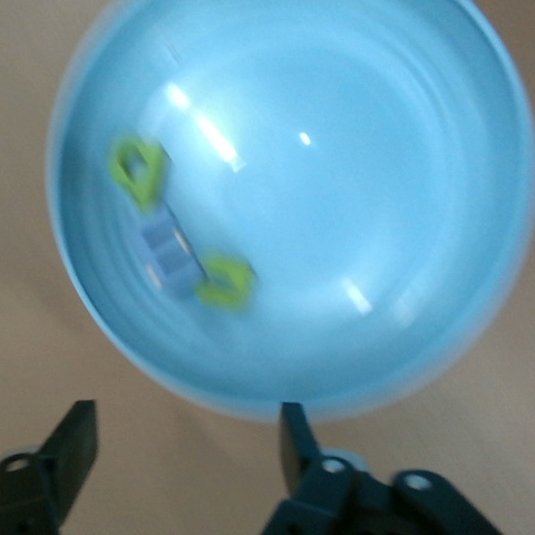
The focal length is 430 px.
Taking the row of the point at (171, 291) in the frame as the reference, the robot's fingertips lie below it.
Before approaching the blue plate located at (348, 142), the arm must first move 7.1 cm right and 11.8 cm up.
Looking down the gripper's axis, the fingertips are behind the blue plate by 4.0 cm.
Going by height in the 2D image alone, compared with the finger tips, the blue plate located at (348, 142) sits higher.
